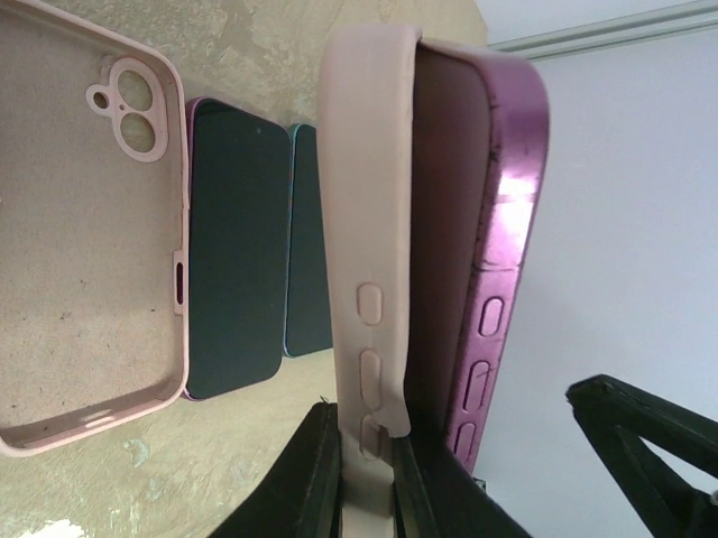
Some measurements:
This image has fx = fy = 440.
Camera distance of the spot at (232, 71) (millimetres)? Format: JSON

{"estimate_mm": 231}

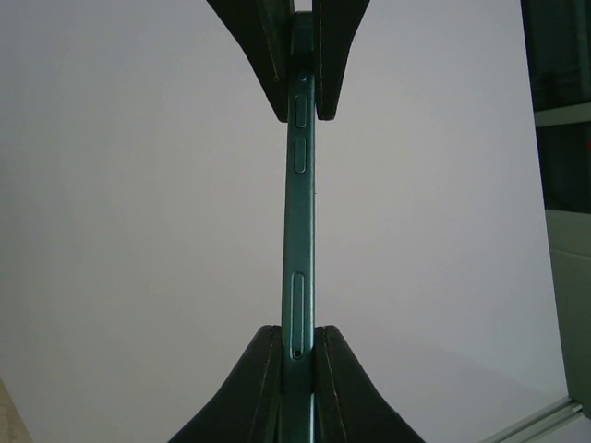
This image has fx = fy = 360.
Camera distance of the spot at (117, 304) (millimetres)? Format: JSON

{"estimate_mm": 514}

